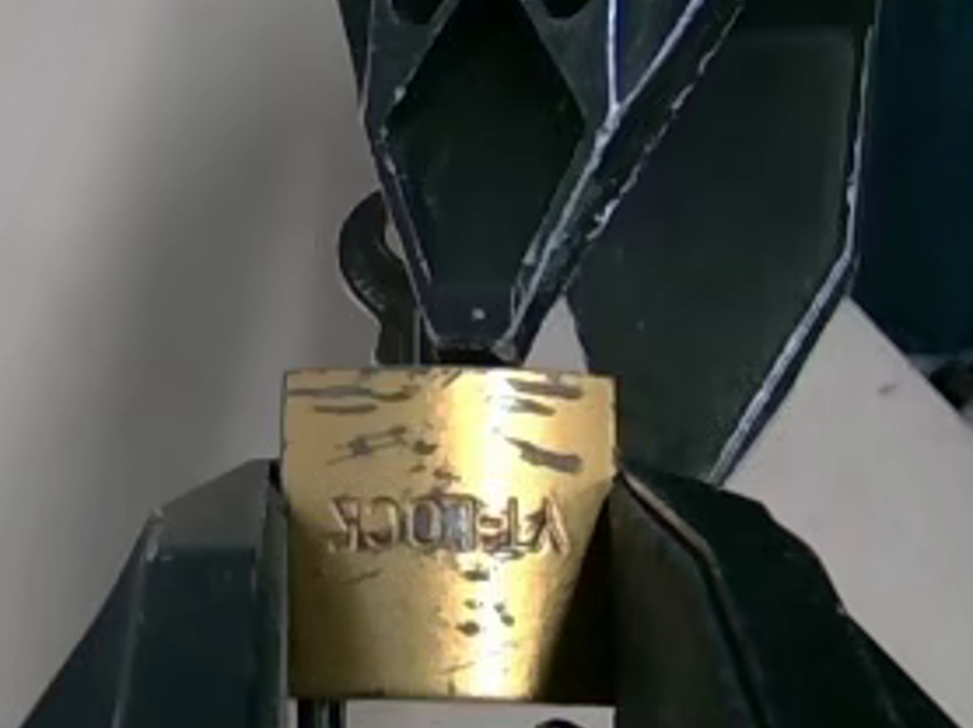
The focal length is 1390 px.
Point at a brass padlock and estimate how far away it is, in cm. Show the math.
Location: (442, 488)
Endpoints: (448, 369), (448, 698)
Span in pixels = 698 - 369 = 329 px
True span ≈ 2.1 cm
Distance from the camera = focal length * true span / span in pixels = 1390 * 2.1 / 329 = 8.9 cm
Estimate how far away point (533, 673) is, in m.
0.09
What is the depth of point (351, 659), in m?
0.09
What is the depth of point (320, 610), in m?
0.09
